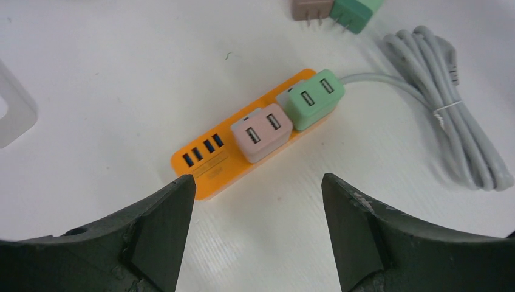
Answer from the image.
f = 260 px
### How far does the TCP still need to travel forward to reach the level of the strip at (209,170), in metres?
0.049 m.

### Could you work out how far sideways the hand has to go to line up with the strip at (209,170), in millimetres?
Left: 43 mm.

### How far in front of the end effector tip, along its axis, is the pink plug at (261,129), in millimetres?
49 mm.

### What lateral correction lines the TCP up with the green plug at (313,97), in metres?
Right: 0.041 m.

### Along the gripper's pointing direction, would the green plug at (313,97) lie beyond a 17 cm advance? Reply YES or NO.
NO.

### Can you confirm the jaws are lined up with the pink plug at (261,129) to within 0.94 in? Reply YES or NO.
YES.

